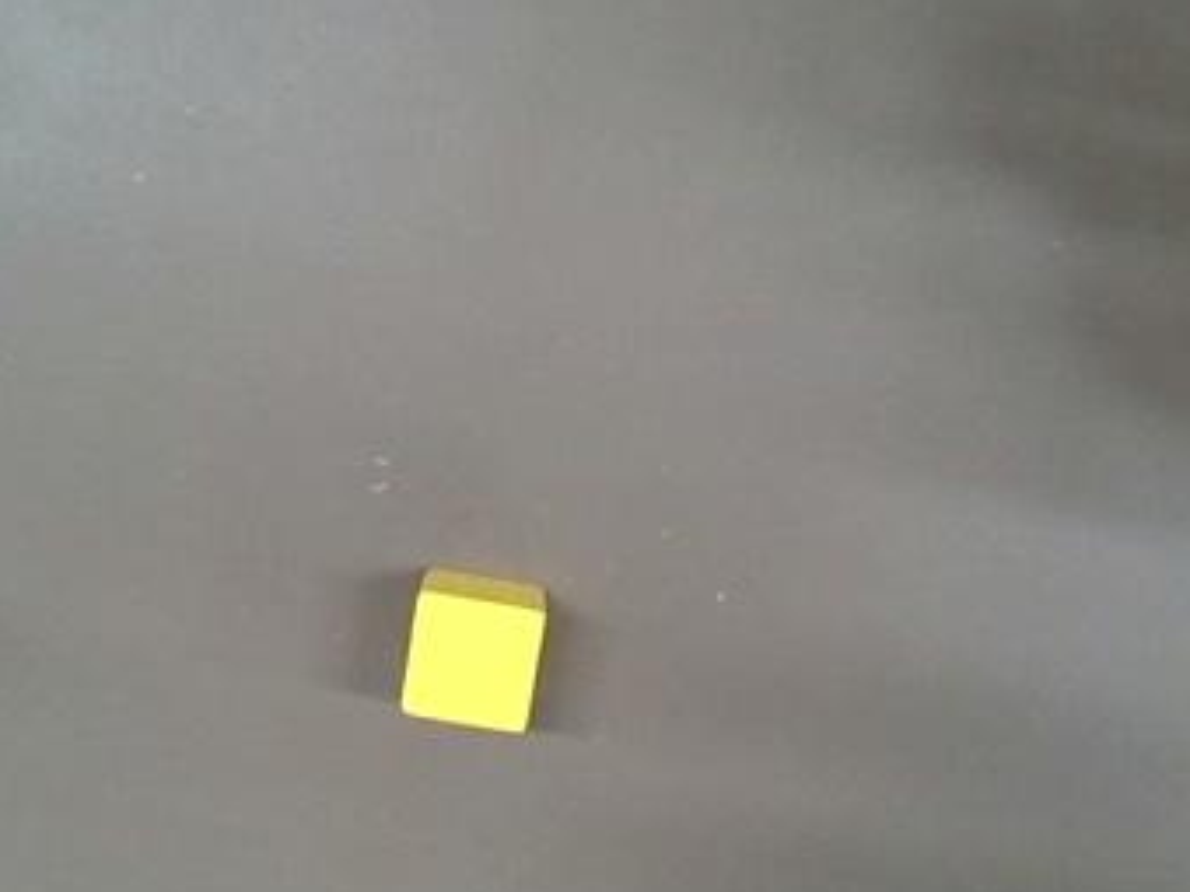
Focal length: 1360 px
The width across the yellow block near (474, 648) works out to 50 millimeters.
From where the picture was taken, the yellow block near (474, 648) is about 519 millimeters away.
